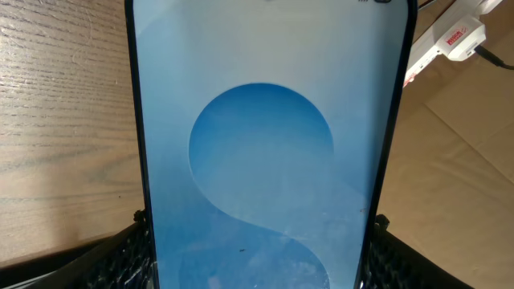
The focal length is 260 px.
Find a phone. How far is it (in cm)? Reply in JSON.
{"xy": [268, 76], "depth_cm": 7.1}
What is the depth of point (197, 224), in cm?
8.6
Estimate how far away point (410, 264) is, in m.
0.065
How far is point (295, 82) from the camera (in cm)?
7.1
